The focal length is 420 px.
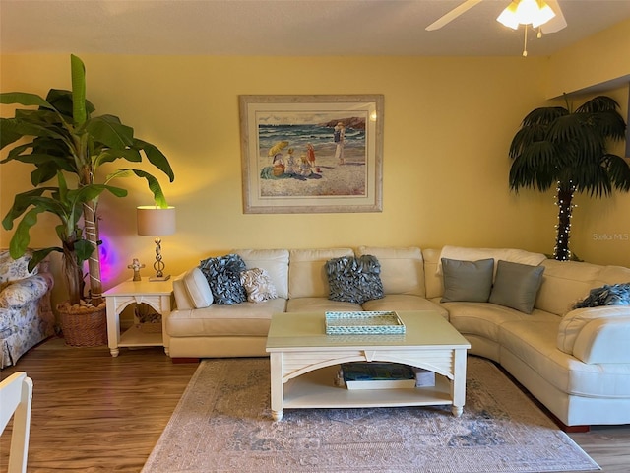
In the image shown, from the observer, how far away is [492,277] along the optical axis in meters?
3.71

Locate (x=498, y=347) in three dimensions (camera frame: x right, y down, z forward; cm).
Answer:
(143, 86, 328)

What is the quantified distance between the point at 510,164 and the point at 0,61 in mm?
5066

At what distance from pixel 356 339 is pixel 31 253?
3.18 meters

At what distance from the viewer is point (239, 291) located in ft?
11.9

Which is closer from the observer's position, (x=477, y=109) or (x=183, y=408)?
(x=183, y=408)

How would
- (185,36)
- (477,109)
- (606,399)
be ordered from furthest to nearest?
(477,109) → (185,36) → (606,399)

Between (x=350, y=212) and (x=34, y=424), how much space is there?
3042 millimetres

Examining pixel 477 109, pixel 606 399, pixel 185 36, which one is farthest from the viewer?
pixel 477 109

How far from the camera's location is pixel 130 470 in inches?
85.5

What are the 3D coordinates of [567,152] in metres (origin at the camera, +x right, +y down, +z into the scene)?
(2.15, -0.72, 3.58)

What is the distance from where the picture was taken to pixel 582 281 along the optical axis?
3250 millimetres

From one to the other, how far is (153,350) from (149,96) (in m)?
2.41

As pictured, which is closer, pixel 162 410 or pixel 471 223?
pixel 162 410

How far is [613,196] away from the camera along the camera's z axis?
367 cm

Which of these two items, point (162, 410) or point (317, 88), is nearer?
point (162, 410)

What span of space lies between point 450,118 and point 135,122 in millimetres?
3130

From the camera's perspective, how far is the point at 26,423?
1099mm

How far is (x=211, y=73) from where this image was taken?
4.08 meters

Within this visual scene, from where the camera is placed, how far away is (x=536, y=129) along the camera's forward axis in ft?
12.5

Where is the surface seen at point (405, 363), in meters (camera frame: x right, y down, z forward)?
(0.54, 0.76, 2.53)

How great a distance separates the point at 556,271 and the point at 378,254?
150cm

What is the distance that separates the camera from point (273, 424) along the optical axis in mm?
2549
